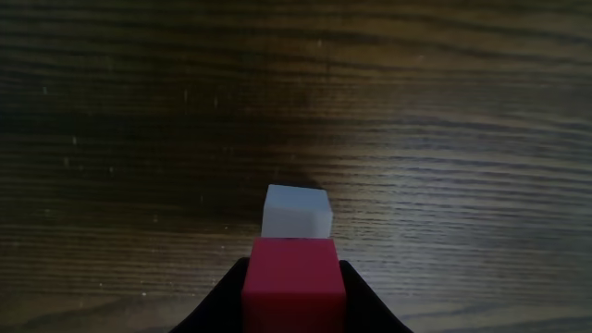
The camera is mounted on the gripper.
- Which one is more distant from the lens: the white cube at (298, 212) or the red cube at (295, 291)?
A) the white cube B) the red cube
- A) the white cube
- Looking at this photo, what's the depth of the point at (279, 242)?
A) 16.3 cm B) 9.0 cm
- B) 9.0 cm
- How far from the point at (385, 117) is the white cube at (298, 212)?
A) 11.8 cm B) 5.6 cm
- B) 5.6 cm
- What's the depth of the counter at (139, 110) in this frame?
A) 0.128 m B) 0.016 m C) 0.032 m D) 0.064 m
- A) 0.128 m
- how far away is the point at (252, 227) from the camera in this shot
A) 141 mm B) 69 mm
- A) 141 mm
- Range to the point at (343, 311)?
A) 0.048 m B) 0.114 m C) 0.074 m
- C) 0.074 m
